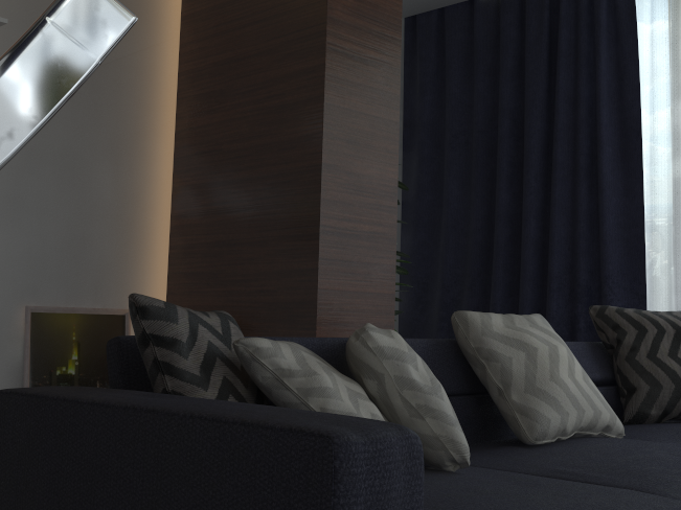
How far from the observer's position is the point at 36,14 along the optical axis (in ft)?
13.6

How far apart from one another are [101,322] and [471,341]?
2198 millimetres

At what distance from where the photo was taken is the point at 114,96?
14.5 feet

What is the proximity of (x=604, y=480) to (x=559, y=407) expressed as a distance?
0.53 metres

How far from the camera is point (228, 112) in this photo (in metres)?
4.20

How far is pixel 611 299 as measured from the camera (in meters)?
4.52

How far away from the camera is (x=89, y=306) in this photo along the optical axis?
4297 mm

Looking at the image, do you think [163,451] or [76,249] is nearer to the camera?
[163,451]

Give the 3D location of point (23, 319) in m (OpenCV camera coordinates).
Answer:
(-1.35, 0.27, 4.08)

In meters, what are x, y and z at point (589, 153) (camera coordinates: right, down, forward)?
(1.30, -0.53, 4.72)

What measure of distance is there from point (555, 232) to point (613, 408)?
1.59 metres

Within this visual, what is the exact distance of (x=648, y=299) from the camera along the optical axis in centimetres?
448

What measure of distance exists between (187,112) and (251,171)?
60 cm

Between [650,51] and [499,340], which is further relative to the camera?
[650,51]

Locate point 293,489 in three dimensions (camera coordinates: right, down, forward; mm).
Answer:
(-62, 317, 1267)

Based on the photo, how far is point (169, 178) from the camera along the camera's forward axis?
15.1ft

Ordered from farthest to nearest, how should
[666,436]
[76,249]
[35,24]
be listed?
[76,249] → [666,436] → [35,24]

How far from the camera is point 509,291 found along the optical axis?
5.02 m

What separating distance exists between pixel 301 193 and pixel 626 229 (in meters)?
1.75

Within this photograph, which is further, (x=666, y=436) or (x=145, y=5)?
(x=145, y=5)

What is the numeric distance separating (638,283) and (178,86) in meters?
2.44

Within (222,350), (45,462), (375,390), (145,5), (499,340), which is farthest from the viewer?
(145,5)

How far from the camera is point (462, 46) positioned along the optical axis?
17.6ft
